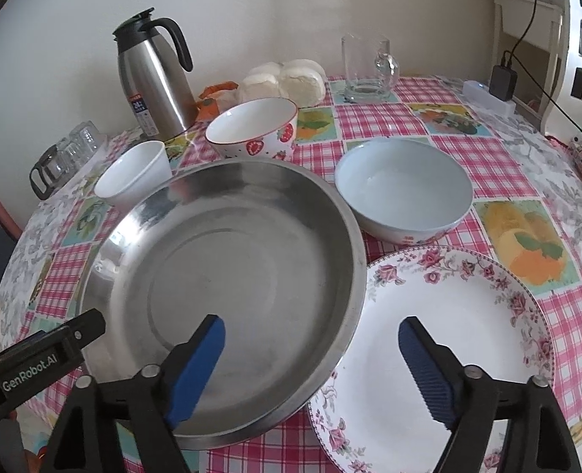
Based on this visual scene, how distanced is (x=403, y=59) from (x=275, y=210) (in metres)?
0.56

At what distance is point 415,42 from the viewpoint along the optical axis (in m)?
0.44

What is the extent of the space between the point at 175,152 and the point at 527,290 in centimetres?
50.7

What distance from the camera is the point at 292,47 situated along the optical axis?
48.9 cm

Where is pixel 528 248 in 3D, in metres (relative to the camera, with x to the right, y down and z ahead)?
(0.235, 0.010, 0.178)

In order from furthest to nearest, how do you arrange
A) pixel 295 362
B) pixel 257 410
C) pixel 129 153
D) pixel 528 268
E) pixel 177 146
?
pixel 177 146
pixel 129 153
pixel 528 268
pixel 295 362
pixel 257 410

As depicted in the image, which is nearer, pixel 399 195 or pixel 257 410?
pixel 257 410

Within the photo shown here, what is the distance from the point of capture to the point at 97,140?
549 millimetres

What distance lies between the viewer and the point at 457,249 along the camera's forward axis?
0.550ft

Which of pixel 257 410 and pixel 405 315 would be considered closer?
pixel 257 410

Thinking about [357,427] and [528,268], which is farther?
[528,268]

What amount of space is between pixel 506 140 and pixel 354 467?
1.491 feet

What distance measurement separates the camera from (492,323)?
0.479ft

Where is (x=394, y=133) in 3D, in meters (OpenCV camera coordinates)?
(0.140, -0.144, 0.317)

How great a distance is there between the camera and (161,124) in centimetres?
43.1

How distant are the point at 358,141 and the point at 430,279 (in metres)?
0.21

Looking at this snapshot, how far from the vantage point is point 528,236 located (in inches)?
7.28

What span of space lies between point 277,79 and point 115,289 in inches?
14.90

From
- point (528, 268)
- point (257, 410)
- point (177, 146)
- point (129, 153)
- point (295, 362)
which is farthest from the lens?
point (177, 146)

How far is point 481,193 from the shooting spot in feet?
0.75

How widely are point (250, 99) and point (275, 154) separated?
0.18m

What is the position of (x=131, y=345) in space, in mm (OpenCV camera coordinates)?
(-130, 86, 167)

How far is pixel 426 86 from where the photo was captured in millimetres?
420
